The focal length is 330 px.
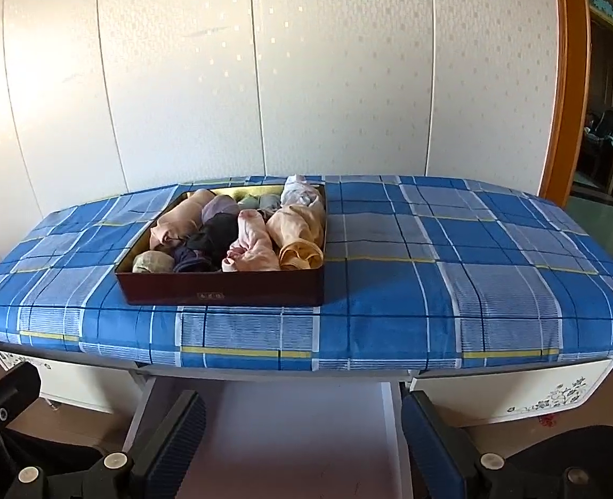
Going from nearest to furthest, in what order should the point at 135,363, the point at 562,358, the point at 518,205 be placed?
the point at 562,358, the point at 135,363, the point at 518,205

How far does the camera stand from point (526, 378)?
1.548ft

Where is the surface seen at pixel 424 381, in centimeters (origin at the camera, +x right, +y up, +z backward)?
(19.3, -20.8, -48.0)

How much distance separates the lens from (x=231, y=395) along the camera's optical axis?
582 mm

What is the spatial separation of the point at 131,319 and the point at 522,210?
31.68 inches

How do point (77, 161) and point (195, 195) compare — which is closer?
point (195, 195)

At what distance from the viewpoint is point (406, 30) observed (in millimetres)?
620

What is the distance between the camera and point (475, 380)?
477 mm

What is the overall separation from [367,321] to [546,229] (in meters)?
0.499

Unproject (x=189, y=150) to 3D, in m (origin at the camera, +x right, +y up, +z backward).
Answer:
(-0.293, 0.262, -0.784)

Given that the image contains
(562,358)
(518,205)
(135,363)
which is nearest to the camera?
(562,358)

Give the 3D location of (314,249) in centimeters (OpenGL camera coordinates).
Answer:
(1.0, 0.0, -41.9)

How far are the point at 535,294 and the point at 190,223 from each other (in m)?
0.545

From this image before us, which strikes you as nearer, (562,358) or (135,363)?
(562,358)

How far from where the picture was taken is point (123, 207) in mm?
728

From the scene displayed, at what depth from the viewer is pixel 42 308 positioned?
423 mm

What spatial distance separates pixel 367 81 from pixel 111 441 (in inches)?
42.29

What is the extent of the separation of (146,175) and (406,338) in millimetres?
777

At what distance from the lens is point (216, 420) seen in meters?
0.533

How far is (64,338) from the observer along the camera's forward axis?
40.6 cm

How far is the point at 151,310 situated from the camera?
0.405 m

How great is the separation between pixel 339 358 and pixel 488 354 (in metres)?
0.194

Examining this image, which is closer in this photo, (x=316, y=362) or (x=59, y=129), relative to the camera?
(x=316, y=362)
